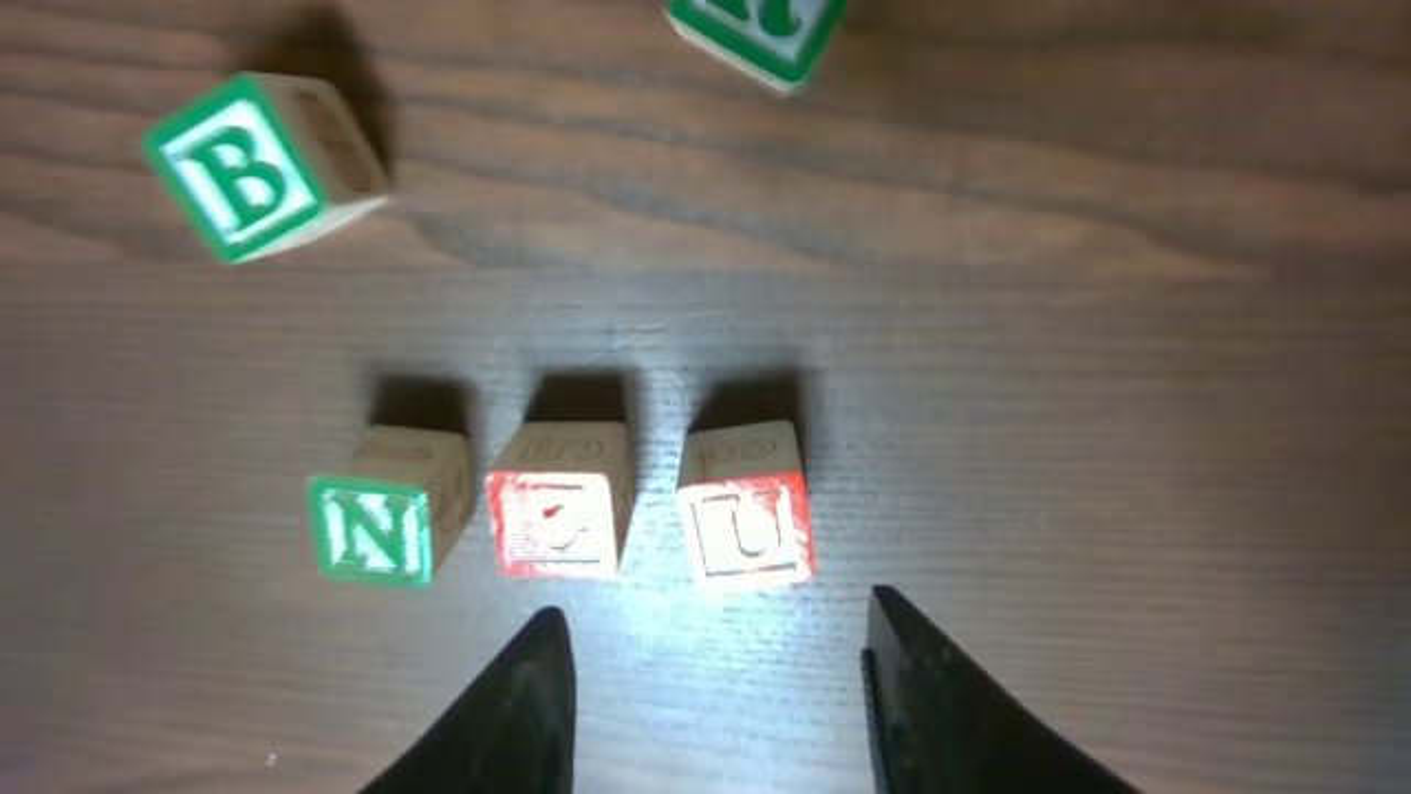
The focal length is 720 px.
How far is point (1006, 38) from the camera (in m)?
0.16
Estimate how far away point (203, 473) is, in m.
0.21
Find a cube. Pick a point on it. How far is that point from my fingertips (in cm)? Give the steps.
Where the fingertips would meet: at (697, 656), depth: about 9.5 cm
Cube: at (261, 157), depth: about 14.7 cm
Forward = object depth - fingertip depth = 14.7 - 9.5 = 5.2 cm
Right of the fingertips: about -9.0 cm
Down from the fingertips: about -8.3 cm
Straight-line distance = sqrt(forward^2 + right^2 + down^2) = sqrt(5.2^2 + (-9.0)^2 + (-8.3)^2) = 13.3 cm
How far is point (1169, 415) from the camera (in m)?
0.19
